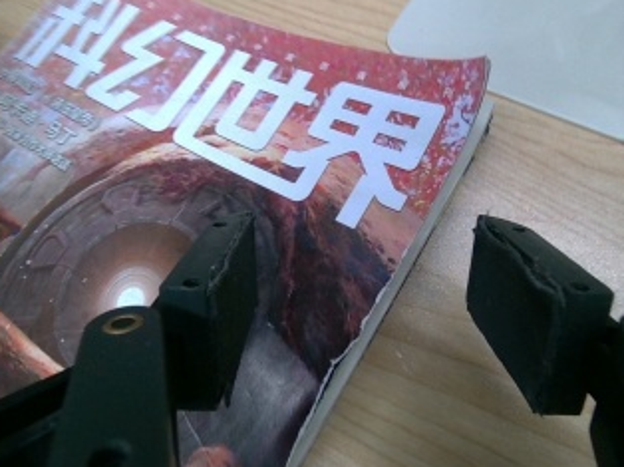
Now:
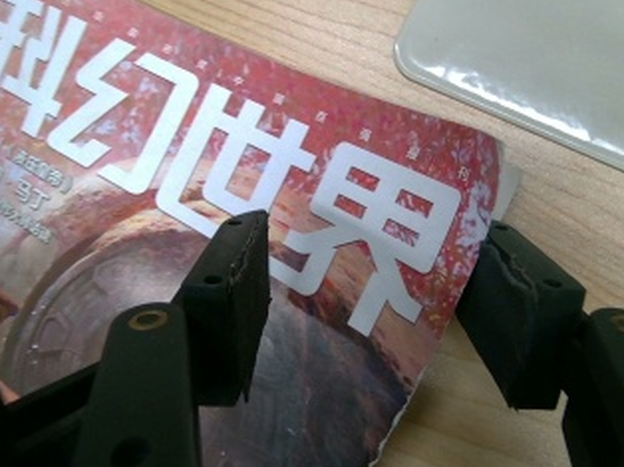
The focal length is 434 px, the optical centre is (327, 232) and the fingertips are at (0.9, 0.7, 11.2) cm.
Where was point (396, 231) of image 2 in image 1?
[385, 141]
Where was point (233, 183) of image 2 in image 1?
[243, 120]
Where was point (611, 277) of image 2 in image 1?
[571, 206]
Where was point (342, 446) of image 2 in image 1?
[322, 332]
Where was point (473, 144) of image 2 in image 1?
[458, 70]
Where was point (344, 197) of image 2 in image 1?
[340, 121]
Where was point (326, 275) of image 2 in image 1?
[318, 182]
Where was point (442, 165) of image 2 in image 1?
[428, 90]
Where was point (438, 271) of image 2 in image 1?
[423, 166]
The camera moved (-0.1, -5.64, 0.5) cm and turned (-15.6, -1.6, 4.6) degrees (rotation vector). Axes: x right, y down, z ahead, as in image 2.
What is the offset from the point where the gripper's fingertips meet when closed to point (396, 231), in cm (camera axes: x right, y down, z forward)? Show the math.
Same point in image 1: (385, 141)
Lens distortion: small
Without the rotation = (385, 141) rotated by (15.6, 1.6, -4.6) degrees = (391, 0)
Disparity in y = 0 - 231 = -231 px
Pixels from centre = 0 - 232 = -232 px
Depth = (focal length * move down - pixels from centre * move ahead) / disparity = (434 * (-5.64) - (-232) * 0.5) / (-231) = (-2447.76 - (-116)) / (-231) = -2331.76 / (-231) = 10.1 cm
Right of the camera = (x - centre x) * depth / focal length = (396 - 327) * 10.1 / 434 = 1.6 cm
Down from the camera = (y - centre y) * depth / focal length = (231 - 232) * 10.1 / 434 = 0.0 cm
Offset = (right, down, depth) - fingertips = (1.6, 0.0, 10.1) - (0.9, 0.7, 11.2) = (0.7, -0.7, -1.1) cm
Would the fingertips close on that exact spot? yes
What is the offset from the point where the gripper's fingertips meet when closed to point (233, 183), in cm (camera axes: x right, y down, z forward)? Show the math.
Same point in image 1: (243, 120)
Lens distortion: small
Without the rotation = (243, 120) rotated by (15.6, 1.6, -4.6) degrees = (232, -10)
Disparity in y = -10 - 183 = -193 px
Pixels from centre = -10 - 232 = -242 px
Depth = (focal length * move down - pixels from centre * move ahead) / disparity = (434 * (-5.64) - (-242) * 0.5) / (-193) = (-2447.76 - (-121)) / (-193) = -2326.76 / (-193) = 12.1 cm
Right of the camera = (x - centre x) * depth / focal length = (233 - 327) * 12.1 / 434 = -2.6 cm
Down from the camera = (y - centre y) * depth / focal length = (183 - 232) * 12.1 / 434 = -1.4 cm
Offset = (right, down, depth) - fingertips = (-2.6, -1.4, 12.1) - (0.9, 0.7, 11.2) = (-3.5, -2.1, 0.9) cm
Would the fingertips close on that exact spot? maybe
